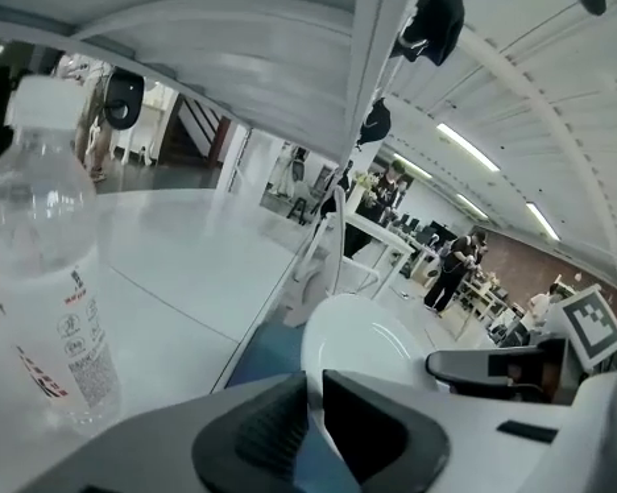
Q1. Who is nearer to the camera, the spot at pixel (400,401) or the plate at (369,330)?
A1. spot at pixel (400,401)

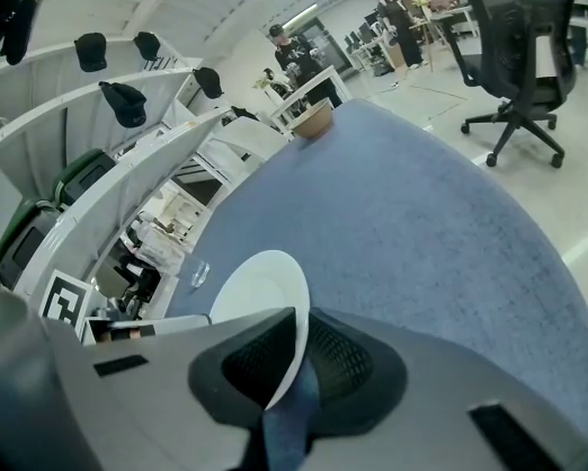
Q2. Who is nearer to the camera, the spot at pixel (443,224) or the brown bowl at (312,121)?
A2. spot at pixel (443,224)

